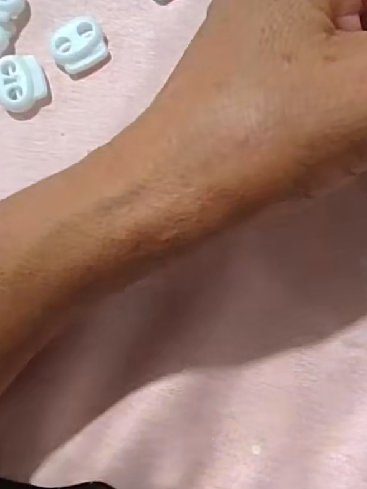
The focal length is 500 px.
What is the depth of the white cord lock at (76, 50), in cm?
19.5
